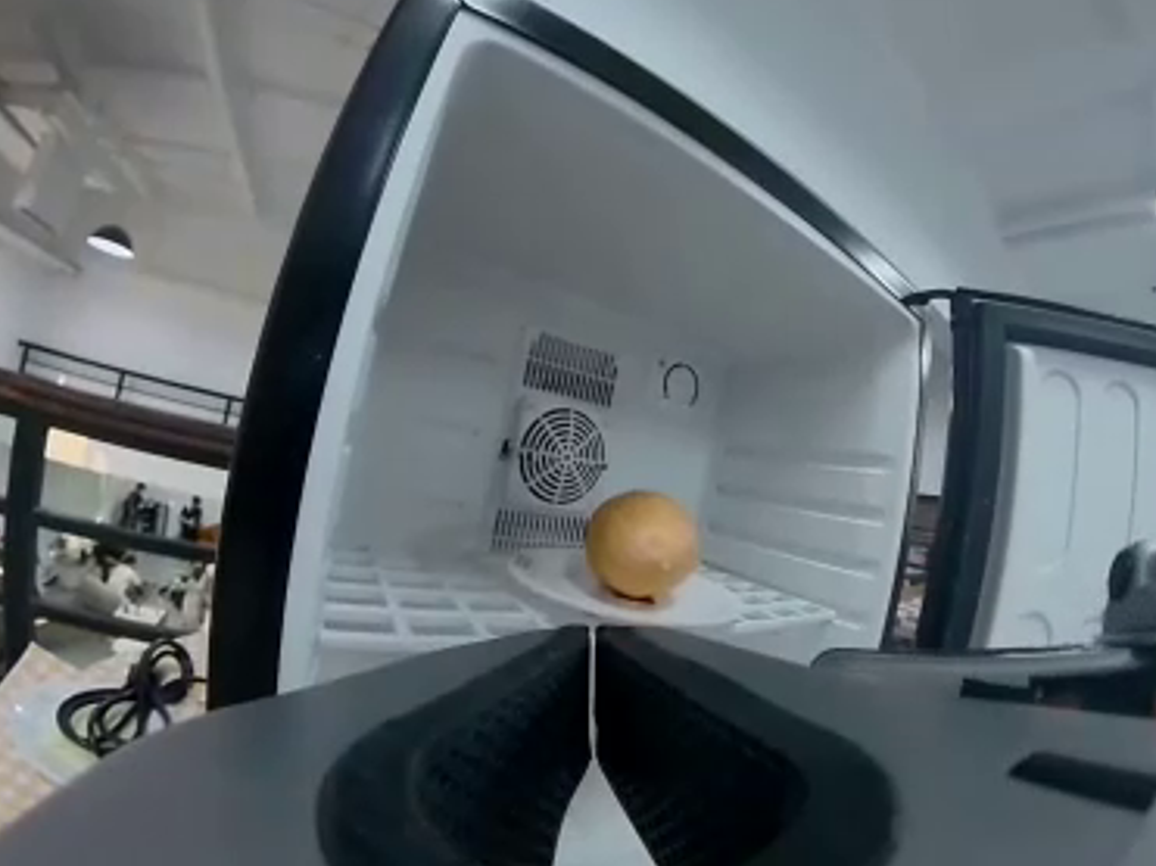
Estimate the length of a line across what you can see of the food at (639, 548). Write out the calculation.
Actual size: about 6.5 cm
Edge pixels: (587, 548), (696, 548)
Size in the image = 696 - 587 = 109 px
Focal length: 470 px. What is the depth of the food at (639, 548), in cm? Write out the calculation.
Depth = focal length * actual size / size in the image = 470 * 6.5 / 109 = 28.0 cm
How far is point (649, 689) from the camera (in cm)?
8.7
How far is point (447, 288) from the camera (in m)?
0.343
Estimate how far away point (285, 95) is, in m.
2.748
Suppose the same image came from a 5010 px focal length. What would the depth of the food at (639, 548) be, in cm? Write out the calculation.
Depth = focal length * actual size / size in the image = 5010 * 6.5 / 109 = 298.8 cm
